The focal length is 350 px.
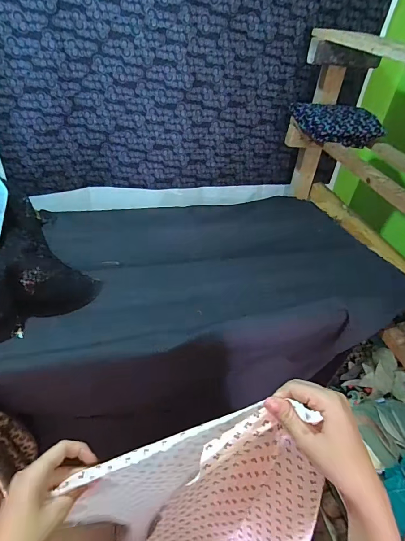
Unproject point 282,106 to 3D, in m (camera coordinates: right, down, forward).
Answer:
(0.240, -0.487, 1.037)

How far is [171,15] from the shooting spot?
0.828m

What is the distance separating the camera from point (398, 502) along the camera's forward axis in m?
0.687

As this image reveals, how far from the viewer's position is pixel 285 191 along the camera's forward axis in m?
1.222

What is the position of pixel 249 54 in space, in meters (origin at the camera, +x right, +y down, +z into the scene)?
(0.125, -0.577, 0.929)

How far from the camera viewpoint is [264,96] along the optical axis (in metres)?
1.009

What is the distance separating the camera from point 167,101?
0.946 metres

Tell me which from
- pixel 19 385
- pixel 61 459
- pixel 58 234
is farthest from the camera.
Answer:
pixel 58 234

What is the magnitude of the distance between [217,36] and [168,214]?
0.468 metres

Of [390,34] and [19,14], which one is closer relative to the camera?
[19,14]

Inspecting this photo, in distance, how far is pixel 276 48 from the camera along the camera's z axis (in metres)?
0.930

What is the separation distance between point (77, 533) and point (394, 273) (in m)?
1.067

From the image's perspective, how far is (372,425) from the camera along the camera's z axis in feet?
2.492

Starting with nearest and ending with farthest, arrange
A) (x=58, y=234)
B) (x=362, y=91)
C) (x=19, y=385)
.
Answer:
(x=19, y=385), (x=58, y=234), (x=362, y=91)

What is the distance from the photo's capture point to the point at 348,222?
3.274 ft

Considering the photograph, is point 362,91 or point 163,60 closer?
point 163,60

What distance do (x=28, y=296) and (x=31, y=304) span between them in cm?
1.7

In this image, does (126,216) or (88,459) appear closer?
(88,459)

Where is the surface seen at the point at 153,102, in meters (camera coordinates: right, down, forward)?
(-0.133, -0.456, 0.942)

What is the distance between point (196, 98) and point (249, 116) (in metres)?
0.174

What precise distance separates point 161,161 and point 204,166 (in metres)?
0.139

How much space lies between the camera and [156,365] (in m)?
0.843

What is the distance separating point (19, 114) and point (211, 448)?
90.1 centimetres
